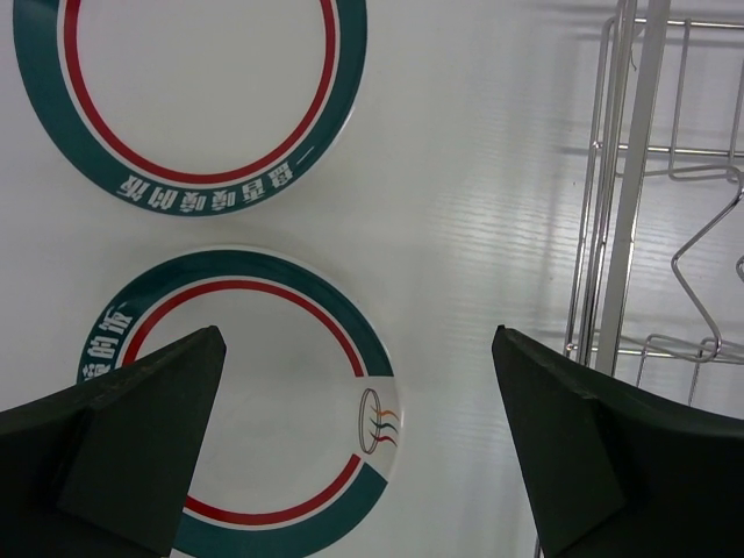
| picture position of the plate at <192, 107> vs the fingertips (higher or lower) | higher |
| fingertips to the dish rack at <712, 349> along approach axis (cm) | 5.6 |
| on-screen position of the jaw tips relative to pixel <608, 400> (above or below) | above |
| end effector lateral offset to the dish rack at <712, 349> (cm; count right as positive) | 20.6 |
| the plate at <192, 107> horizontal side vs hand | left |
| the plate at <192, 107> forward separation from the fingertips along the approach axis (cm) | 17.0 |
